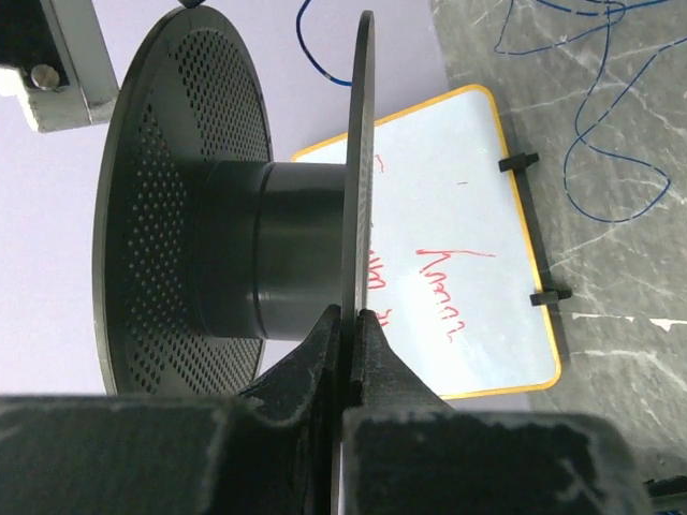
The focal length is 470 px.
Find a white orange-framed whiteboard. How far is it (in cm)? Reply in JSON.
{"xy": [454, 283], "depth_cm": 54.8}
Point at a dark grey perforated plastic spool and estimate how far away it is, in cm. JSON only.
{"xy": [201, 292], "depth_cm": 16.7}
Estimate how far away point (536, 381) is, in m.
0.522
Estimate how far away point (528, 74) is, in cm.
47.8
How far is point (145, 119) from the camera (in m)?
0.136
